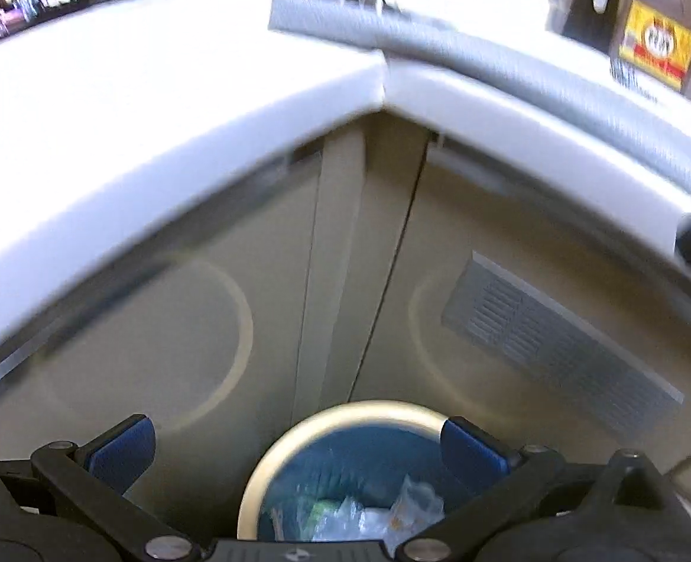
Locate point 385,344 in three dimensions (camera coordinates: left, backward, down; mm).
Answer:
(-44, -482, 69)

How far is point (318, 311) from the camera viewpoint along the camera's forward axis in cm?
43.9

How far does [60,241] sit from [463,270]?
30.8 centimetres

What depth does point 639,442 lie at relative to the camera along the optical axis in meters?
0.333

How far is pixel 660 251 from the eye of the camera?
0.764 feet

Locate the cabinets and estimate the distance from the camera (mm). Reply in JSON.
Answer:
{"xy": [219, 326], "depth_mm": 283}

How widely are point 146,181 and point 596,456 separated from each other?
0.459m

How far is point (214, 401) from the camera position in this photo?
1.095 feet

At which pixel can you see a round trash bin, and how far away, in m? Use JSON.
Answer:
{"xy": [313, 422], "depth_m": 0.448}

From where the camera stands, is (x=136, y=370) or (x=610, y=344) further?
(x=610, y=344)

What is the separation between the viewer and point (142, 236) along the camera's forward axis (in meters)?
0.183

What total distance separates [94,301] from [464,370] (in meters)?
0.355

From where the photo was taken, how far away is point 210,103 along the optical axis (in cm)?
18.6

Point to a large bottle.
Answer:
[659, 18]

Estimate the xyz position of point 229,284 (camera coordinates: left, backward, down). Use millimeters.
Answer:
(73, -270, 2)

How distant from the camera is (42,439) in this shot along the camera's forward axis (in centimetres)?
17.5

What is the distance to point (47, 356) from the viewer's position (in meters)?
0.161

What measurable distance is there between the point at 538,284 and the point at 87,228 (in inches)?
12.32

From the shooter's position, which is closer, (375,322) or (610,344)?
(610,344)

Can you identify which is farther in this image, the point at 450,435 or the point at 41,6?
the point at 41,6
